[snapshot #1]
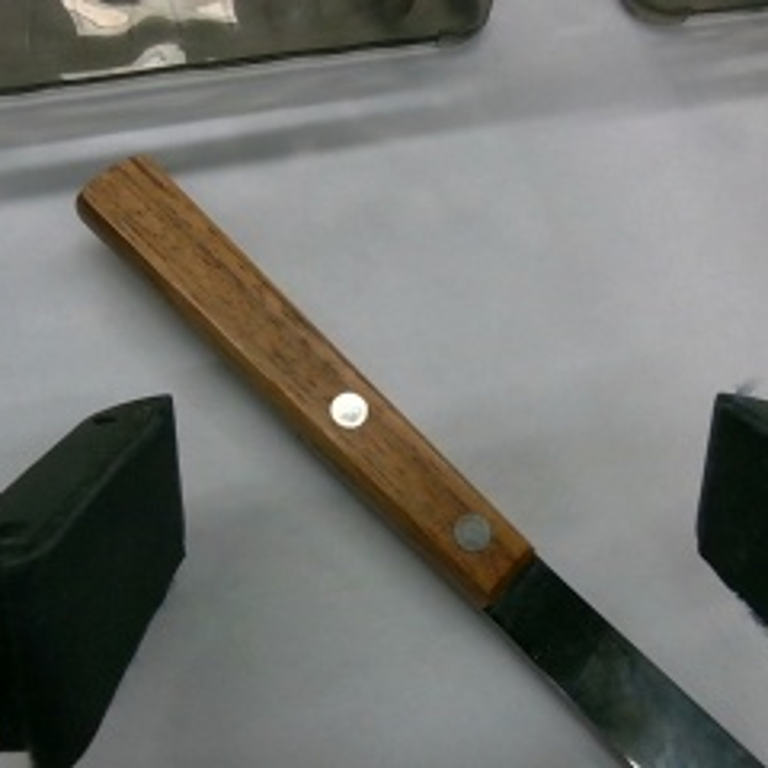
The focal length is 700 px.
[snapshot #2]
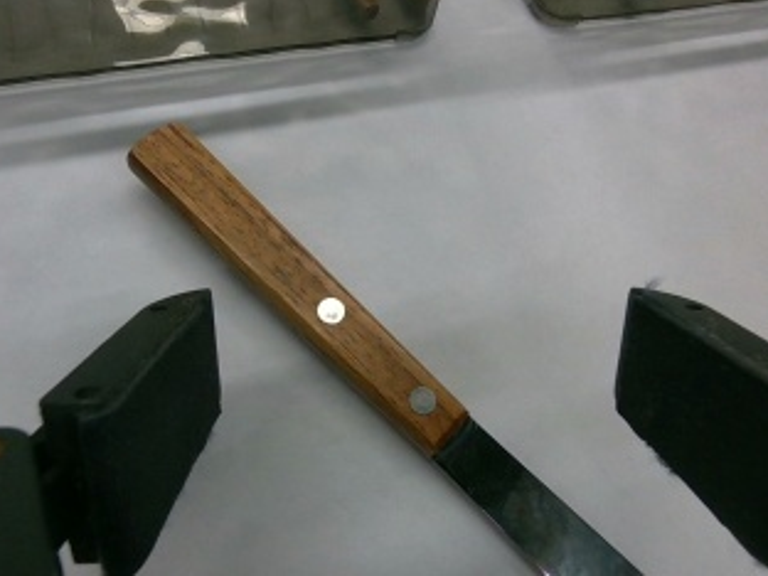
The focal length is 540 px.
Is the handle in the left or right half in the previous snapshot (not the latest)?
left
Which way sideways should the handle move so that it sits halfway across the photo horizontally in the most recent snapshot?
right
